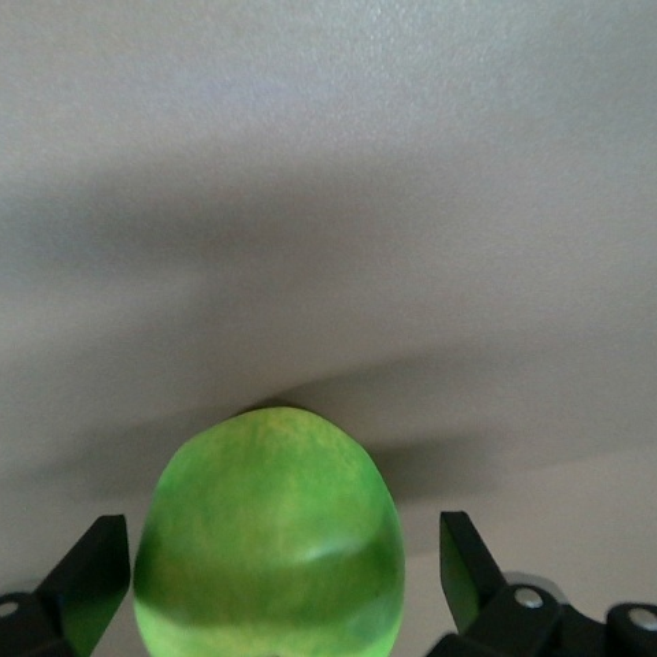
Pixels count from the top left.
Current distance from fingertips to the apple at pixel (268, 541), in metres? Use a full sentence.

Right now, the apple at pixel (268, 541) is 0.036 m from the gripper tips.

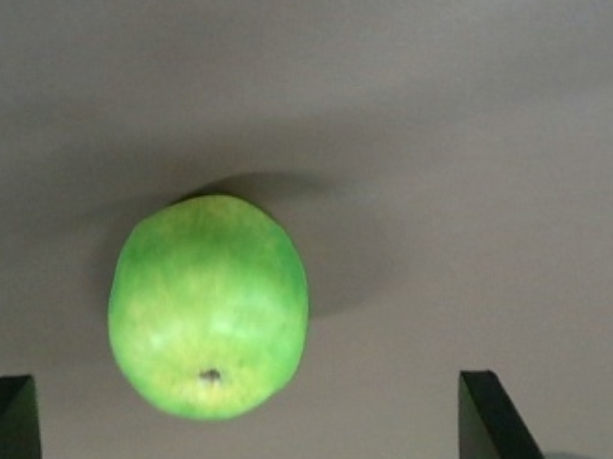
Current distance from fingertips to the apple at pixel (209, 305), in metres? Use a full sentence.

Right now, the apple at pixel (209, 305) is 0.090 m from the gripper tips.

